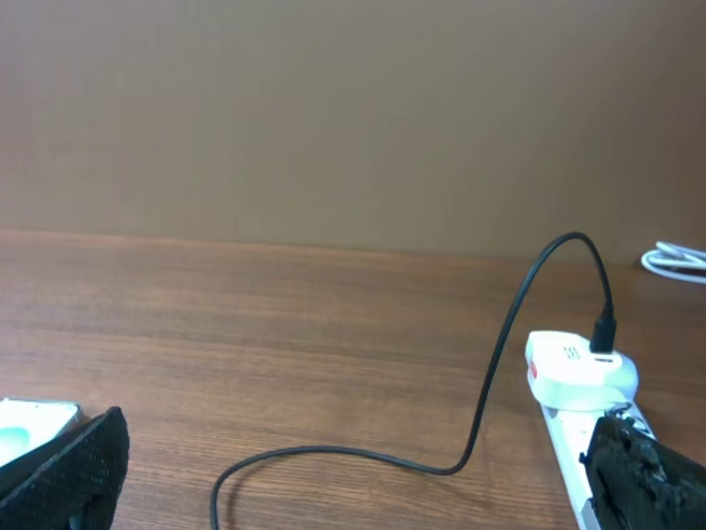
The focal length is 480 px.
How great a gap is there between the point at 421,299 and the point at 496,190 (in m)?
0.180

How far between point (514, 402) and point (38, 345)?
42.0cm

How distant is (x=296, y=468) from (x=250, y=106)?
1.408ft

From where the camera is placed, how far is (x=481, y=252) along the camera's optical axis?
63.2cm

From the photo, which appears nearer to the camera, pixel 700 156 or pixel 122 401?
pixel 122 401

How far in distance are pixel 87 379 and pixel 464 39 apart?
0.501 metres

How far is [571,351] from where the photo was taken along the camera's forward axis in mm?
340

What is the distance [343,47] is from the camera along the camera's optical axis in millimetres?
540

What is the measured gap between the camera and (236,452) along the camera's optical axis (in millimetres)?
327

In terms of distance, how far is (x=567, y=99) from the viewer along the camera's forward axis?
21.21 inches

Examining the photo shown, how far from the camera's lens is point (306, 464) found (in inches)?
12.59

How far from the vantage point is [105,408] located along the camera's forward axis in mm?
364

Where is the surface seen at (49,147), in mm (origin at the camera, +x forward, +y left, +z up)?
(632, 402, 155)

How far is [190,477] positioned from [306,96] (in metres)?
0.429

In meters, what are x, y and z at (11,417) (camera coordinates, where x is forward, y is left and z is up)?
(0.342, 0.245, -0.109)

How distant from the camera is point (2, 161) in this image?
0.647 meters

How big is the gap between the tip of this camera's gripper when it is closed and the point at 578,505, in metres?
0.260

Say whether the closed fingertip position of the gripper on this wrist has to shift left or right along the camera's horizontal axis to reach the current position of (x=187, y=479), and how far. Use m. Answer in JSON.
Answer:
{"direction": "left", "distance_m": 0.108}

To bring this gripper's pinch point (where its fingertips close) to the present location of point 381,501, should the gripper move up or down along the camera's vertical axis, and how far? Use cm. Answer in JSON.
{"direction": "down", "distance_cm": 11.2}

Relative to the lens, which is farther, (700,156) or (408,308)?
(700,156)

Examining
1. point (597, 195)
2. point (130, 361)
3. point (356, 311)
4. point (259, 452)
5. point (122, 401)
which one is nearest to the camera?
point (259, 452)

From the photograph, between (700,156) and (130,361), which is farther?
(700,156)

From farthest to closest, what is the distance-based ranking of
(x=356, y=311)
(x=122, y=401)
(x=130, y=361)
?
(x=356, y=311)
(x=130, y=361)
(x=122, y=401)

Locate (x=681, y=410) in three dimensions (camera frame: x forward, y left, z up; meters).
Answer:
(0.372, -0.261, -0.115)

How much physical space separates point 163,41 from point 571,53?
46.4 cm

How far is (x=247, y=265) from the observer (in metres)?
0.592

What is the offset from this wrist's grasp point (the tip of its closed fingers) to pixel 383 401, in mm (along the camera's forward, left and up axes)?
(282, -23, -73)
